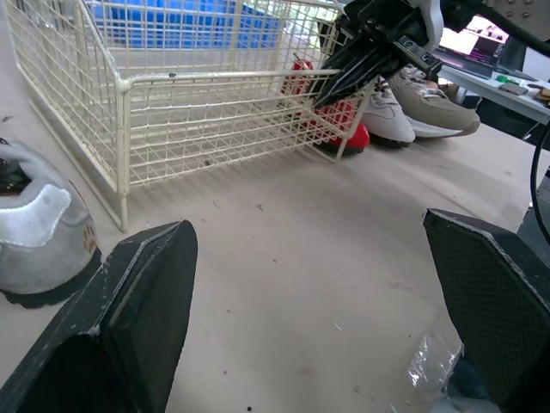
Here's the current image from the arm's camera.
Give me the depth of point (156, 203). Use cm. That's 24.5 centimeters.
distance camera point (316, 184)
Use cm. Depth: 32.0 centimeters.
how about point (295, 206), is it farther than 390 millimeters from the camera No
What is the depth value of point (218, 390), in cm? Approximately 15.3 centimeters.
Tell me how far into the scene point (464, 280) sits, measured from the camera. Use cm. 7.9 centimeters or so.
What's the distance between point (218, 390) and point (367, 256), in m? Just about 0.144 meters.
